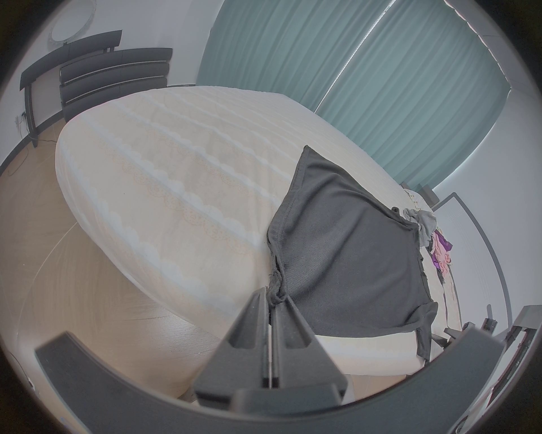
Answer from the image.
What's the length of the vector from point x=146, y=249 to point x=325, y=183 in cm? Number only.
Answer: 30.4
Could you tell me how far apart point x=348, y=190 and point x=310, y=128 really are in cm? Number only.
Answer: 45.8
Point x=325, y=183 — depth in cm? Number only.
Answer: 28.4
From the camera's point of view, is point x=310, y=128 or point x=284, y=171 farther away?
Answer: point x=310, y=128
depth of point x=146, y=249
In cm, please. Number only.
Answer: 11.5
